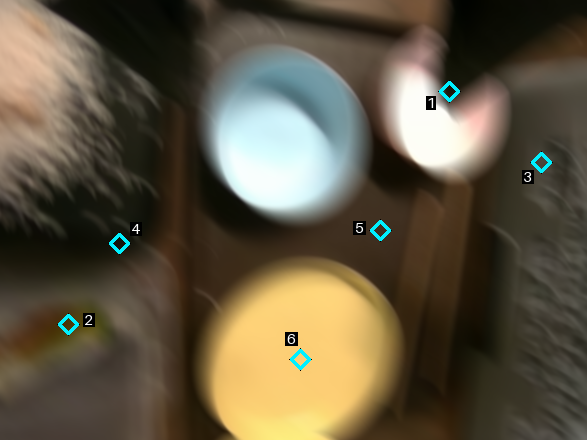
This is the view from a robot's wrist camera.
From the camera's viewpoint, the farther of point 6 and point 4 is point 6.
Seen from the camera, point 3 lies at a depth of 0.368 meters.
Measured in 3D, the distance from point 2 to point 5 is 0.271 meters.
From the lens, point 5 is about 0.391 meters away.
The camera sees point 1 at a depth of 0.093 meters.
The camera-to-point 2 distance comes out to 0.282 meters.
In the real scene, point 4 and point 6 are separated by 0.195 meters, point to point.
